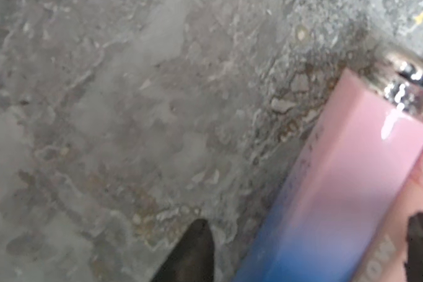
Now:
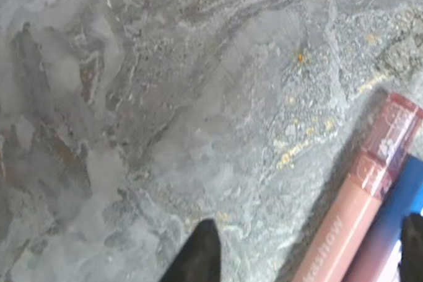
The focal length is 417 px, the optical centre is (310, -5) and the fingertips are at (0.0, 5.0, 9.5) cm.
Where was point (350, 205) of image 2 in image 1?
[404, 212]
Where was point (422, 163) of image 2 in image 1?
out of view
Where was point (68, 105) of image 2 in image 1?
out of view
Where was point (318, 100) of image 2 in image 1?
[346, 35]
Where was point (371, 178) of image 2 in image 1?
out of view
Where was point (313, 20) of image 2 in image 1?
out of view
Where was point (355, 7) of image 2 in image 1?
out of view
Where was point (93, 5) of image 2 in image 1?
out of view
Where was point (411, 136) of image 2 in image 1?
out of view
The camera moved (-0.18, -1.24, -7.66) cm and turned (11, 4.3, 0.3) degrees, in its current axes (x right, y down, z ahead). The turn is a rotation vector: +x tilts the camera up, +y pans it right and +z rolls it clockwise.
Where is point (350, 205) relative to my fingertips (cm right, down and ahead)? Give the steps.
Same point in image 1: (404, 212)
Lens distortion: small
Without the rotation = (404, 212) rotated by (-11, -4.3, -0.3) degrees = (383, 322)
Disparity in y = 322 − 205 = 117 px
Pixels from centre = 322 − (-5) = 327 px
Depth = (focal length × move down − pixels from centre × move ahead) ÷ disparity = (417 × (-1.24) − 327 × (-7.66)) ÷ 117 = (-517.08 − (-2504.82)) ÷ 117 = 1987.74 ÷ 117 = 17.0 cm
Right of the camera ≈ 1.6 cm
Down from the camera ≈ 7.9 cm
From the fingertips = (right, down, depth) − fingertips = (1.6, 7.9, 17.0) − (0.0, 5.0, 9.5) = (1.6, 2.9, 7.5) cm
Between the fingers? no
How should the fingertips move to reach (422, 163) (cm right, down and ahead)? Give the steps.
Same point in image 1: out of view, so can't triangulate
Depth by eye ≈ 17.5 cm
Right of the camera ≈ 4.7 cm
Down from the camera ≈ 6.6 cm
From the fingertips = (right, down, depth) − fingertips = (4.7, 6.6, 17.5) − (0.0, 5.0, 9.5) = (4.7, 1.6, 8.0) cm
Between the fingers? no
